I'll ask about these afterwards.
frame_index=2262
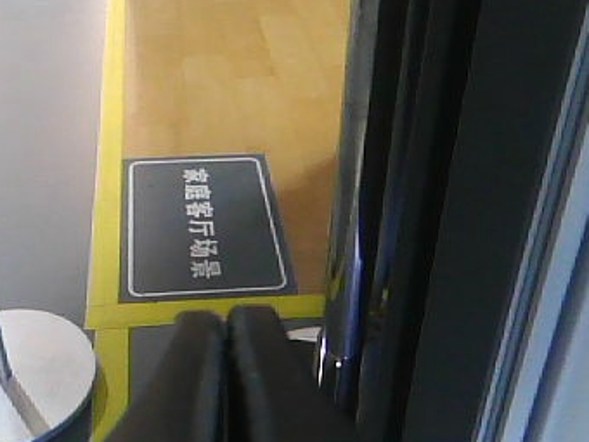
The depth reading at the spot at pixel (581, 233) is 0.32 m.
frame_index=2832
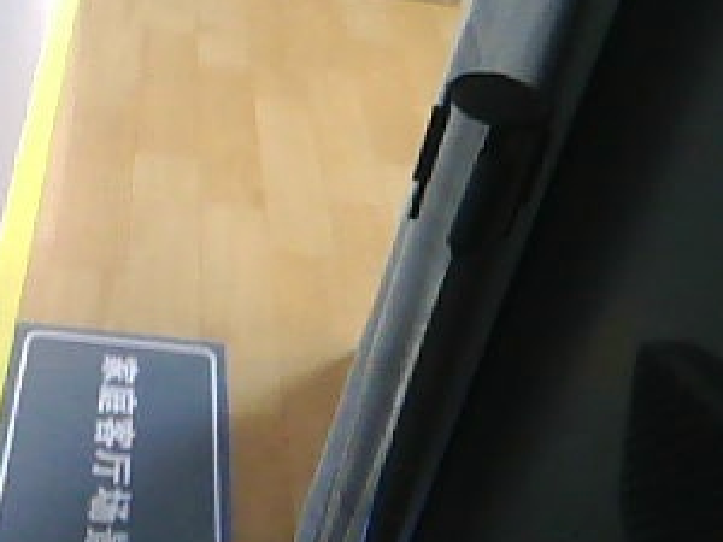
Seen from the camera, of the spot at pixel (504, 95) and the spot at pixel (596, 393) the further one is the spot at pixel (596, 393).
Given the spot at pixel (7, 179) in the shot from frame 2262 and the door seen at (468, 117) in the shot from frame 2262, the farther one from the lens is the spot at pixel (7, 179) in the shot from frame 2262.
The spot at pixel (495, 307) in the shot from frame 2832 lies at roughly 1.02 m from the camera.
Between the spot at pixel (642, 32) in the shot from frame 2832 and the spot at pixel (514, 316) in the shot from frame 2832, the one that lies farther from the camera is the spot at pixel (514, 316) in the shot from frame 2832.
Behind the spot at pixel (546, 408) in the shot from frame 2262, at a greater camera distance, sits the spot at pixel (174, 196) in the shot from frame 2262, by 1.35 m.
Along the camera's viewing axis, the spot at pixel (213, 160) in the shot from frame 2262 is 1.84 m out.
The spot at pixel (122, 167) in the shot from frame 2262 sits 1.80 m from the camera.
